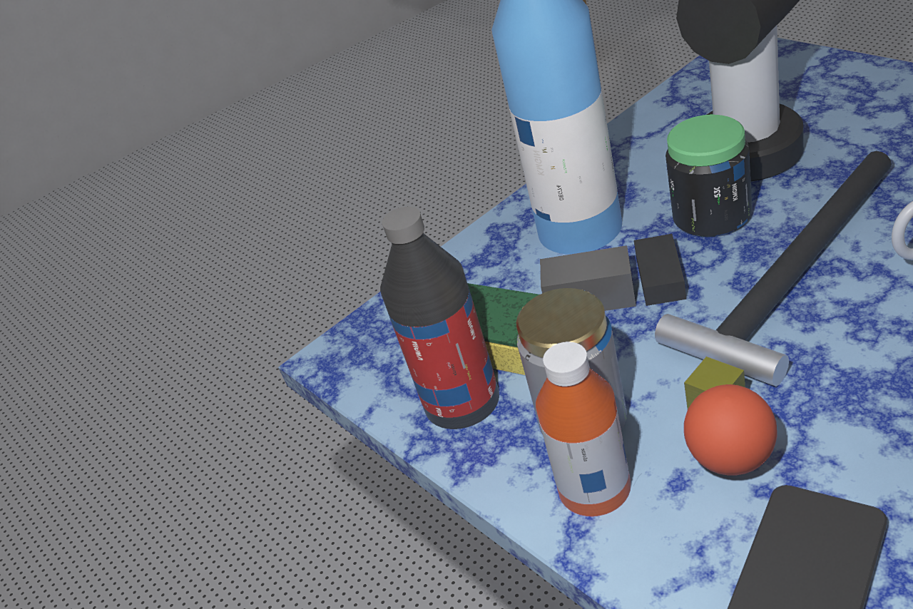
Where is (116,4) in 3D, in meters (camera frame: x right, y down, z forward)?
(-1.015, -0.896, 2.874)

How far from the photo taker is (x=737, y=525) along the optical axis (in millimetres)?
688

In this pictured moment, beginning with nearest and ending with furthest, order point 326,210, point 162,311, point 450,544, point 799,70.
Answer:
1. point 799,70
2. point 450,544
3. point 162,311
4. point 326,210

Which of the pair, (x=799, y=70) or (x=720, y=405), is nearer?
(x=720, y=405)

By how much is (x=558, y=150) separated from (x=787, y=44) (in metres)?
0.469

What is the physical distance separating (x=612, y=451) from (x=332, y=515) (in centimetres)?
113.1

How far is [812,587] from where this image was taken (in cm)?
62.9

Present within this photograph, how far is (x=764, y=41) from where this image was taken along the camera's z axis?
0.922m

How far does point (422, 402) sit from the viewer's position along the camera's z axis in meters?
0.828

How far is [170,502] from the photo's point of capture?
6.087 feet

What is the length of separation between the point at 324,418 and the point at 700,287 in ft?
3.868

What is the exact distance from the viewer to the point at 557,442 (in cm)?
67.9

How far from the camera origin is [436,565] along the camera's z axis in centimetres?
159.7

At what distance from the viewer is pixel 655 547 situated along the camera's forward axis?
2.264 ft

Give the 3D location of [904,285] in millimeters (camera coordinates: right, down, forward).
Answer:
(386, -16, 830)

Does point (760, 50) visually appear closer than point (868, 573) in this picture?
No

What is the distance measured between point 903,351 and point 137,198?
247.6cm

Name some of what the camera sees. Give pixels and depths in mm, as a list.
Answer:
- block (660, 269): 888 mm
- bottle (436, 325): 751 mm
